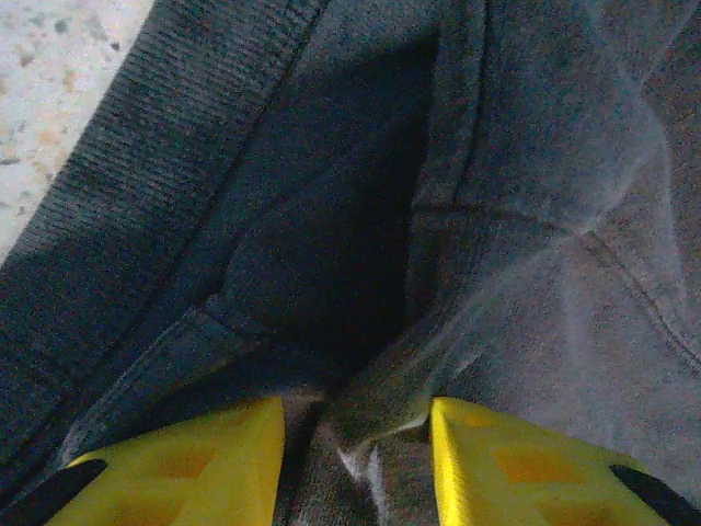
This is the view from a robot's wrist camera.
[INFO] horizontal and vertical gripper correction for the cloth @ x=230, y=243: Left: 25 mm, then up: 39 mm
[INFO] axial distance tip to the cloth @ x=230, y=243: 7 mm
